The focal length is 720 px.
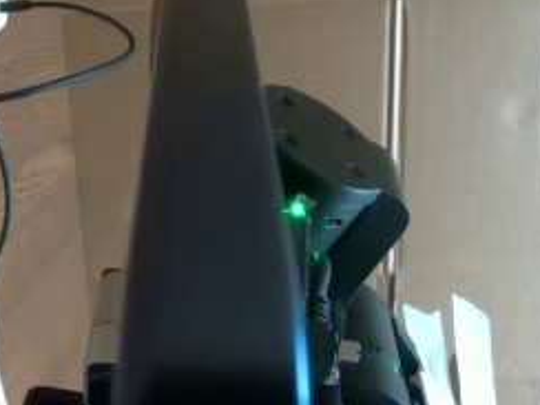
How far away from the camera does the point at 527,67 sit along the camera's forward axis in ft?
3.340

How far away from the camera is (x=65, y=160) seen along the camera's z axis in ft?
3.083

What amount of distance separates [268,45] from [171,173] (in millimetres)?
941

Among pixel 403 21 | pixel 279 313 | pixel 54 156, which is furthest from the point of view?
pixel 403 21

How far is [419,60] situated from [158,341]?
995 millimetres

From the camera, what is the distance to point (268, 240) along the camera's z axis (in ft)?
0.211

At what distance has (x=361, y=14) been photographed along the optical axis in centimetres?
98.5

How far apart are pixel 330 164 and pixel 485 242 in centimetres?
88.0

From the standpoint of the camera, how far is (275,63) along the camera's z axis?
0.995 meters

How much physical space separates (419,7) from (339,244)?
78.8 cm

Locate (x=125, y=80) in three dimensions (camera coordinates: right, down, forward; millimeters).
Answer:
(-204, -170, 988)

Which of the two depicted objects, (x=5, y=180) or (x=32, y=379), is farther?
(x=32, y=379)

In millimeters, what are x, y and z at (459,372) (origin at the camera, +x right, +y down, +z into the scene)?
(279, 257, 1131)

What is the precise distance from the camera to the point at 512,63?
3.330 feet

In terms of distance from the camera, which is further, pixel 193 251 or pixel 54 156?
pixel 54 156

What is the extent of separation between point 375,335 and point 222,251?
0.858 feet

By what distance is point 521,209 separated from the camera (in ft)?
3.505

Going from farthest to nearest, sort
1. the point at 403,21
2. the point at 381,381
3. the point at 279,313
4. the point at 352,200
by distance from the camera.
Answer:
1. the point at 403,21
2. the point at 381,381
3. the point at 352,200
4. the point at 279,313

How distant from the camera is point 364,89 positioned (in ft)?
3.322

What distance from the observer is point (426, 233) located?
3.518ft

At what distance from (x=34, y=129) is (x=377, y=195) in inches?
25.00

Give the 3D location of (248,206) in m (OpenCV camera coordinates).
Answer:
(-0.002, 0.000, 0.068)

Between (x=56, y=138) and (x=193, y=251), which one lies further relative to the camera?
(x=56, y=138)
